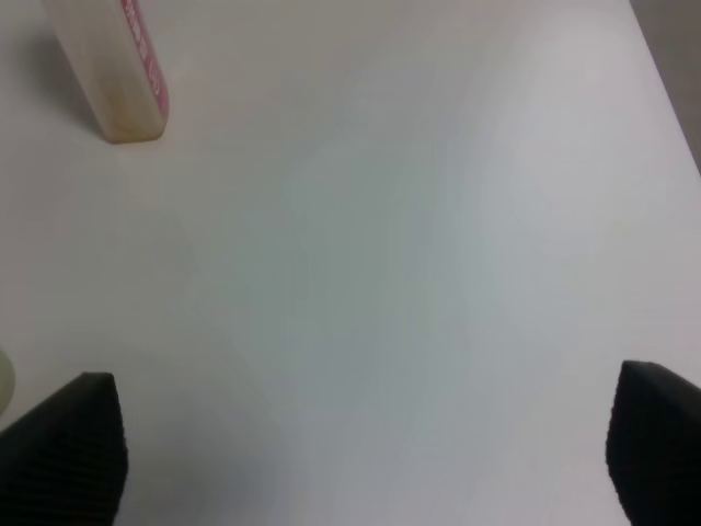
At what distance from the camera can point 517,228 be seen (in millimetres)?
389

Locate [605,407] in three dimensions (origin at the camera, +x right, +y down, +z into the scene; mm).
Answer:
(128, 70, 332)

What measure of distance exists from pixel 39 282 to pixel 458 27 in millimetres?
325

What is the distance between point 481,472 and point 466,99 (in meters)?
0.245

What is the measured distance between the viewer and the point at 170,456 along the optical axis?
322 millimetres

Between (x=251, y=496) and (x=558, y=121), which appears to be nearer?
(x=251, y=496)

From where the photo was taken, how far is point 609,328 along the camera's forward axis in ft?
1.162

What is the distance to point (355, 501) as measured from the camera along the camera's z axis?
0.310 m

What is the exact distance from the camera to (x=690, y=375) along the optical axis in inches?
13.39

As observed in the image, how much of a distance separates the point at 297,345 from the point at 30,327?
0.145 metres

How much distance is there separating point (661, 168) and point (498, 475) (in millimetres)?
220

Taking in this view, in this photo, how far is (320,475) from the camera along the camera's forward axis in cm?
31.7

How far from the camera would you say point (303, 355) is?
1.146 feet

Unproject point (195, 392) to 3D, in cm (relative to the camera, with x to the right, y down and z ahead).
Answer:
(-7.8, 6.4, 33.9)

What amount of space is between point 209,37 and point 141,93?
0.096m

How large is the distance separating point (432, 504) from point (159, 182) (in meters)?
0.246

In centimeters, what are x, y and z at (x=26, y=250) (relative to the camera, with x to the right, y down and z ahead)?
(-18.5, -1.0, 38.5)

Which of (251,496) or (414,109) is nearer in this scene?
(251,496)

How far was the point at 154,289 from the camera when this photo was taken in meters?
0.371

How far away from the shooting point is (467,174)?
40.9 cm
